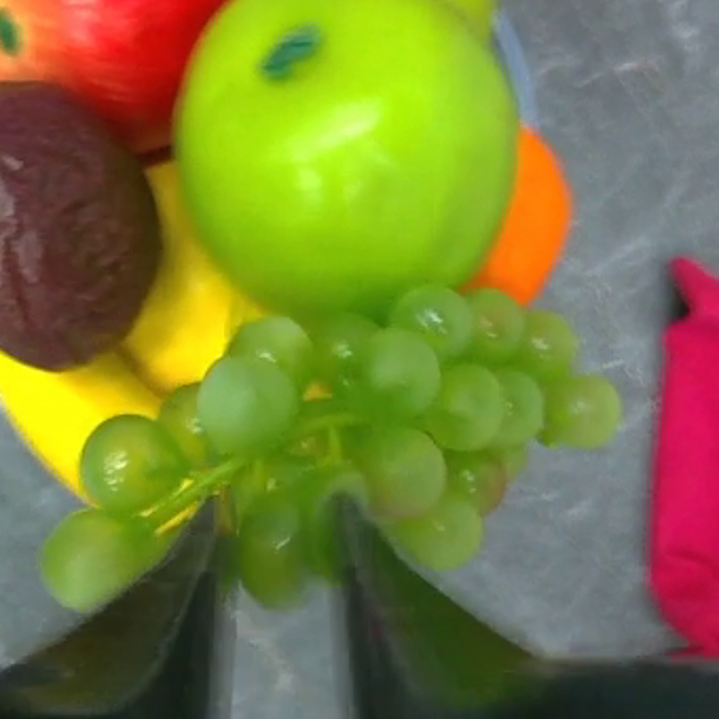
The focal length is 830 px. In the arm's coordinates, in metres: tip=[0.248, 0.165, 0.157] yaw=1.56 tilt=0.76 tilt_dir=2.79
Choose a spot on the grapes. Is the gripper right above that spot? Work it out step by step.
Grapes: at (352, 413)
Going straight down, the gripper lands at: (283, 519)
Offset right in the image ~ 0.016 m
Offset up in the image ~ 0.017 m
Image right, in the arm's axes = (cos(yaw), sin(yaw)) = (cos(1.56), sin(1.56)) = (0.011, 1.000)
Image up, in the arm's axes = (-sin(yaw), cos(yaw)) = (-1.000, 0.011)
Move = offset right * image right + offset up * image up = 0.016 * (0.011, 1.000) + 0.017 * (-1.000, 0.011) = (-0.017, 0.016) m
Target = tip + move = (0.248, 0.165) + (-0.017, 0.016) = (0.231, 0.181) m
Length of the move = sqrt((-0.017)**2 + 0.016**2) = 0.023 m
Lined up (within 0.02 m)? 0.023 >= 0.02, so no
